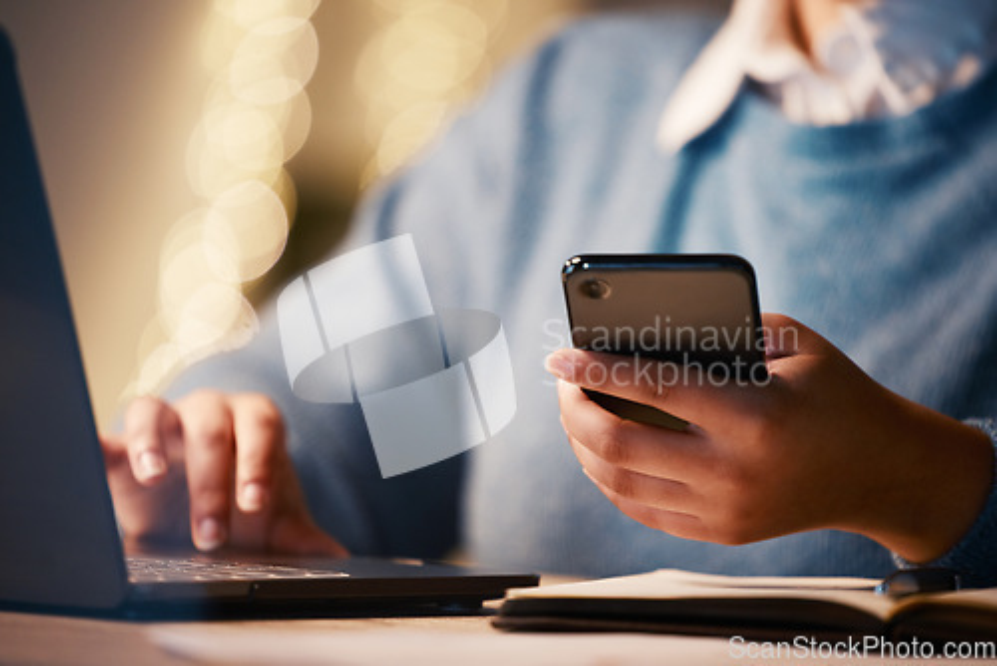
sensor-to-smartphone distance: 50 cm
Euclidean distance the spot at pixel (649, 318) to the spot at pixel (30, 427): 21 cm
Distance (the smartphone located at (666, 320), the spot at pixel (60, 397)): 20 cm
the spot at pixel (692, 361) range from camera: 51 cm
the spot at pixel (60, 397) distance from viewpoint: 45 cm
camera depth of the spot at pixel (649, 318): 50 cm
